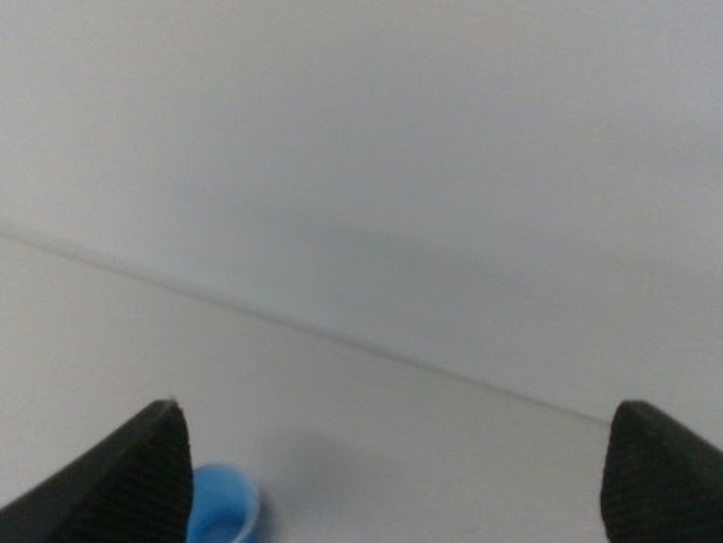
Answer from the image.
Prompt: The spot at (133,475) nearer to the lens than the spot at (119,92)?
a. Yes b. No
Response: a

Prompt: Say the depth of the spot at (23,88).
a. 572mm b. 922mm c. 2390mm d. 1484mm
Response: a

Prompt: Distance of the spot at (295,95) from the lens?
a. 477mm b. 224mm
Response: a

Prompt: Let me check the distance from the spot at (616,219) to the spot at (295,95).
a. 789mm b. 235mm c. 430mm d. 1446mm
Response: b

